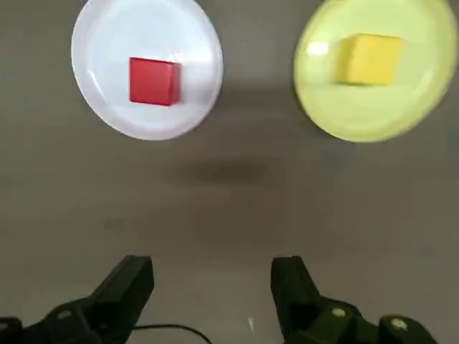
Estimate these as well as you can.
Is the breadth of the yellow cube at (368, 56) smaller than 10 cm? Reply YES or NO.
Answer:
YES.
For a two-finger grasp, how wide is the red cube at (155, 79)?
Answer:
5.7 cm.
